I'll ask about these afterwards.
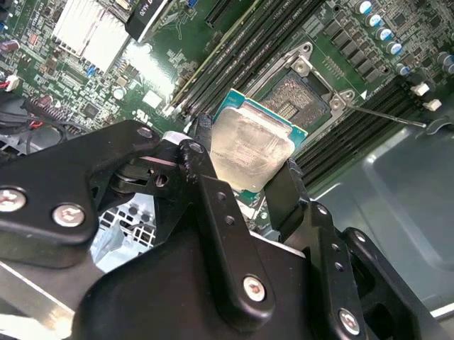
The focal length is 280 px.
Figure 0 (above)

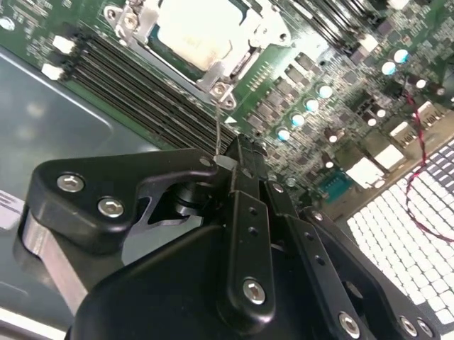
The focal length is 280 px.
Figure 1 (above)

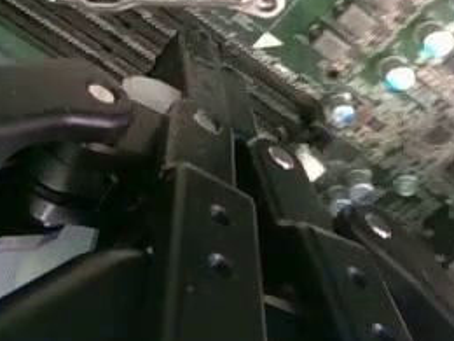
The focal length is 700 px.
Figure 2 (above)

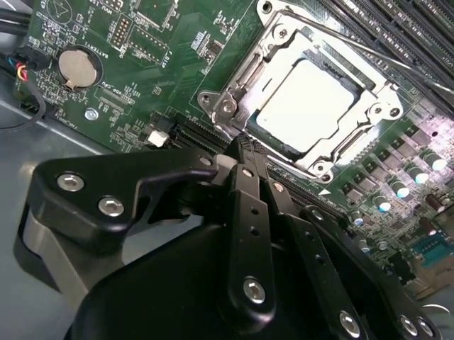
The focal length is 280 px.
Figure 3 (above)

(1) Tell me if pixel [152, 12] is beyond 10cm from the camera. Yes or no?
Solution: yes
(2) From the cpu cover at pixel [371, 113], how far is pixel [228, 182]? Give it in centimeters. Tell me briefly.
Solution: Straight-line distance, the cpu cover at pixel [371, 113] to pixel [228, 182]: 9.8cm.
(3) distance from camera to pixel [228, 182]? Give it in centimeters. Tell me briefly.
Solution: The scene depth at pixel [228, 182] is 11.2cm.
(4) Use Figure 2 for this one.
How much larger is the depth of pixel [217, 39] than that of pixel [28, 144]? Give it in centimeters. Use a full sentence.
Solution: Subtracting the depth of pixel [28, 144] from that of pixel [217, 39] gives 11.4cm.
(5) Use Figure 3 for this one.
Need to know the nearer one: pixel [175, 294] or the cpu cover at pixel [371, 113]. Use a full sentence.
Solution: Of pixel [175, 294] and the cpu cover at pixel [371, 113], the one in front from the camera's view is pixel [175, 294].
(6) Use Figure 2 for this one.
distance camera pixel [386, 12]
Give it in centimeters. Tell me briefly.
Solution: The camera is separated from pixel [386, 12] by 20.3cm.
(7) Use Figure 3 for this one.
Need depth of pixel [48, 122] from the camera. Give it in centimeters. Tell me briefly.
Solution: Measured from the camera, pixel [48, 122] is 16.6cm away.
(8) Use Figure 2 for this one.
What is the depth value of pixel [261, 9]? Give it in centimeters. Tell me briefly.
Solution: The camera is separated from pixel [261, 9] by 20.3cm.
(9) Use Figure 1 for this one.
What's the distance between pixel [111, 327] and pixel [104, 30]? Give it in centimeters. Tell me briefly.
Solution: distance from pixel [111, 327] to pixel [104, 30] is roughly 18.6cm
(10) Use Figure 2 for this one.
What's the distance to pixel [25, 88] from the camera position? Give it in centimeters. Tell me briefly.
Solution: Looking through the camera, pixel [25, 88] is about 9.7cm away.
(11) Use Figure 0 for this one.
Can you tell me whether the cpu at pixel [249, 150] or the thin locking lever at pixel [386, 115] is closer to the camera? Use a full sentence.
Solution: Of the two, the cpu at pixel [249, 150] and the thin locking lever at pixel [386, 115], the one nearest the camera is the cpu.
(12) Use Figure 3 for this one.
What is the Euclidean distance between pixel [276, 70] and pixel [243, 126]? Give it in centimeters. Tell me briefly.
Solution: As the crow flies, pixel [276, 70] to pixel [243, 126] is 3.6cm.
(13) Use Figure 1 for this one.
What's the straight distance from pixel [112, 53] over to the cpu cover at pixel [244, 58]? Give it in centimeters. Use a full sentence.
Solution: From pixel [112, 53] to the cpu cover at pixel [244, 58] it is 8.8cm.
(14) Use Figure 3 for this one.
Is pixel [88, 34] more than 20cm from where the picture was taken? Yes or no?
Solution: no
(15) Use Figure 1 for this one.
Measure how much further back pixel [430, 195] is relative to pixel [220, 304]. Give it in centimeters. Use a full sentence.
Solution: The depth gap between pixel [220, 304] and the farther pixel [430, 195] is 10.4cm.
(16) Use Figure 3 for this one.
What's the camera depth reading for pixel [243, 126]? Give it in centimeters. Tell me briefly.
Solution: Pixel [243, 126] has a depth from the camera of 16.3cm.
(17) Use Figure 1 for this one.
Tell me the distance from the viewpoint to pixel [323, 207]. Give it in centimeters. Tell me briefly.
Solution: The range from the camera to pixel [323, 207] is 23.4cm.
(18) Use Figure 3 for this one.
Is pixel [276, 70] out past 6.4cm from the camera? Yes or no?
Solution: yes
